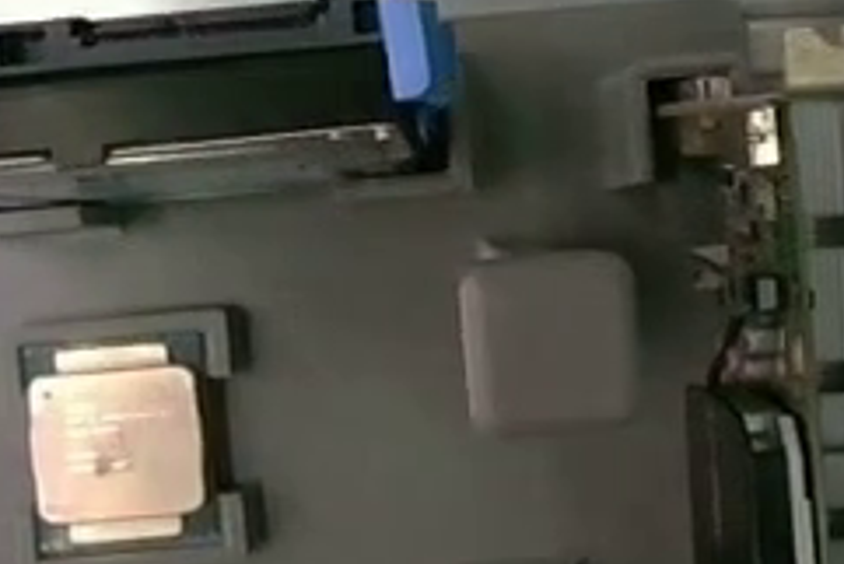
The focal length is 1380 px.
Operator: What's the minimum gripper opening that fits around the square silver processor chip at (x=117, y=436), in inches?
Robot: I'd estimate 1.7in.
